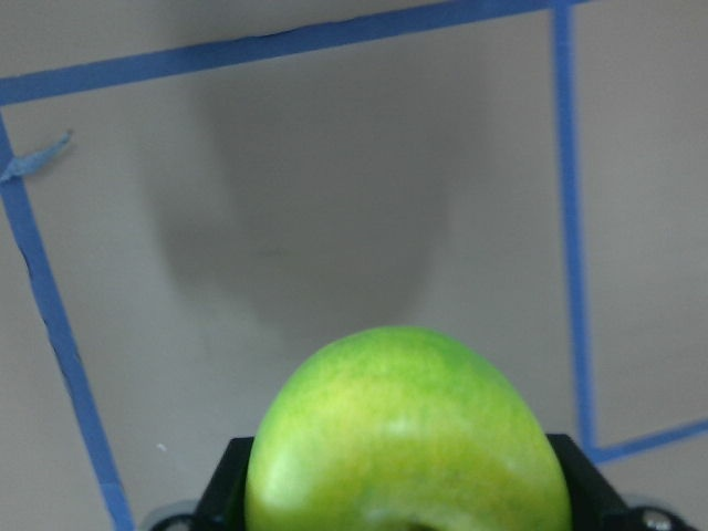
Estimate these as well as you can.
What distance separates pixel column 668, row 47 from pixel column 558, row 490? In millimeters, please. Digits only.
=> 219
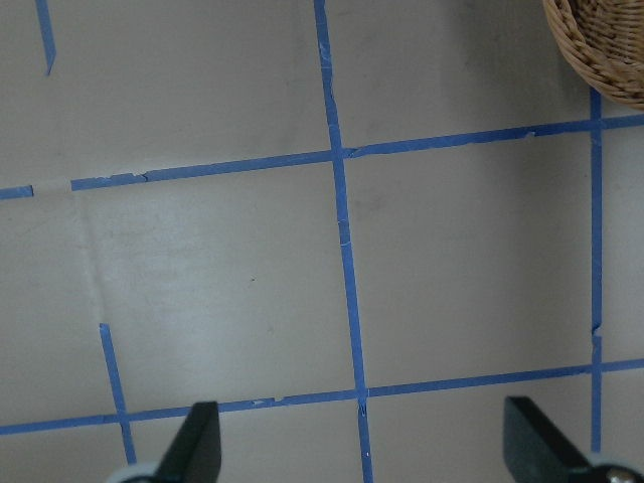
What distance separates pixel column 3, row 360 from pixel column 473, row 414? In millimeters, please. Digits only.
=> 477
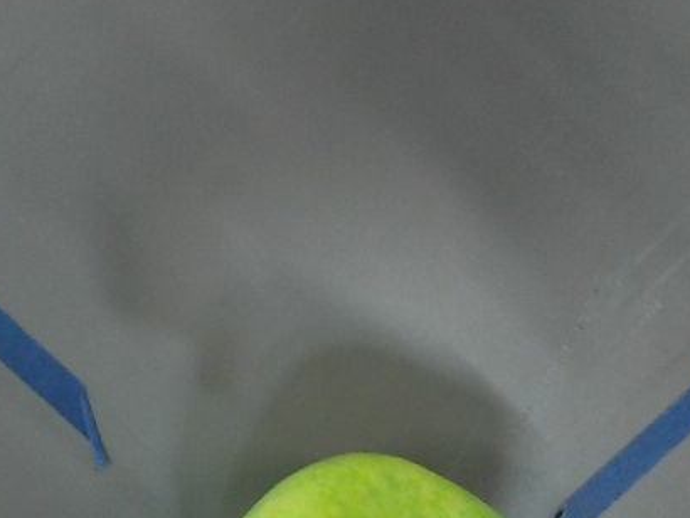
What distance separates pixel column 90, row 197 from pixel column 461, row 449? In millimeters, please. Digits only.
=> 114
